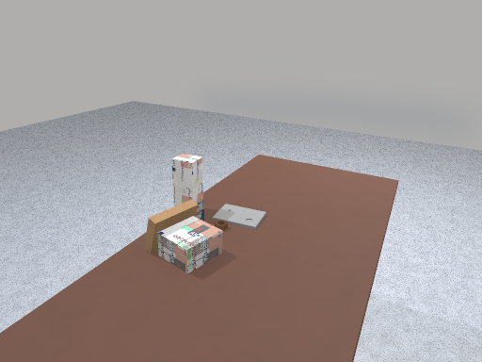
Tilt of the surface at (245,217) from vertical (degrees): 88°
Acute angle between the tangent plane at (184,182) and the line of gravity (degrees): 0°
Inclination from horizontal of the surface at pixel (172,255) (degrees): 90°
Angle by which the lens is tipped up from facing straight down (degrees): 67°
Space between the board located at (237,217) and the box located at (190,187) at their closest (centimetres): 5 cm
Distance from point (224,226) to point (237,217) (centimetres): 7 cm
